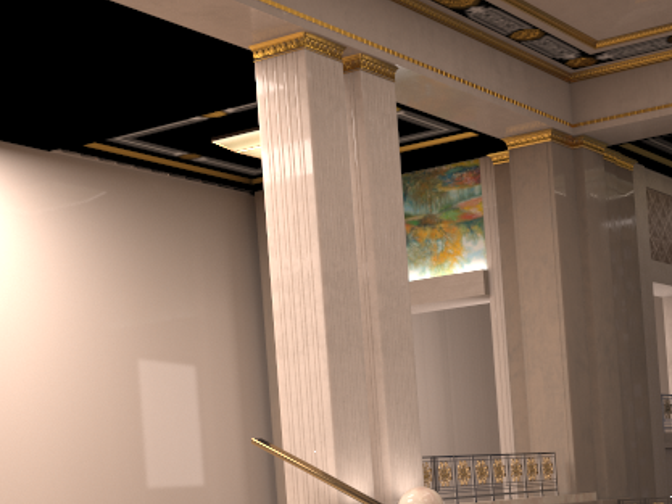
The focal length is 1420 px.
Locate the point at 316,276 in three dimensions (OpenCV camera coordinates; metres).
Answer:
(-0.20, 0.27, 15.75)

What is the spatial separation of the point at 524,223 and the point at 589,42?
2.70 meters

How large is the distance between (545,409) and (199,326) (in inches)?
224

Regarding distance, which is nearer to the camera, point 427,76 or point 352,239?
point 352,239

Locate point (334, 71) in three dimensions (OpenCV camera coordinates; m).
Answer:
(0.01, -1.98, 16.54)

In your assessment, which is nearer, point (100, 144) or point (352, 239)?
point (352, 239)

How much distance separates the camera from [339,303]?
1590cm

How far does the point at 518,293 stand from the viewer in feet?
70.8

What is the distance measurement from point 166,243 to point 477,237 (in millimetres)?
4731

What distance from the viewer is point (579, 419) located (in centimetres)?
2027

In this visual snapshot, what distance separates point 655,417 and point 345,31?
9.19m

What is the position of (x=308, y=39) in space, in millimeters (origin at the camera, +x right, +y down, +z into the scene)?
(-267, -2272, 16198)

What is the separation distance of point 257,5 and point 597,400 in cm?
834

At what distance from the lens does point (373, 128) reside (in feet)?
55.8

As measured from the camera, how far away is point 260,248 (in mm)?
23719

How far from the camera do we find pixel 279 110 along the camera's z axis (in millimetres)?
16277

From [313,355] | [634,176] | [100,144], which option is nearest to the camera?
[313,355]

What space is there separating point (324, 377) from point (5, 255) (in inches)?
239

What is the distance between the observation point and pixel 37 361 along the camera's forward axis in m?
19.8

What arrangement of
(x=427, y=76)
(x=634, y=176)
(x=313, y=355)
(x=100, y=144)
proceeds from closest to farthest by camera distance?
(x=313, y=355) < (x=427, y=76) < (x=100, y=144) < (x=634, y=176)

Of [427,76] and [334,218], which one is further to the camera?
[427,76]

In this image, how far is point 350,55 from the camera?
17.0 meters

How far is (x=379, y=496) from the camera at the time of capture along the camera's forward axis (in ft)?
53.3
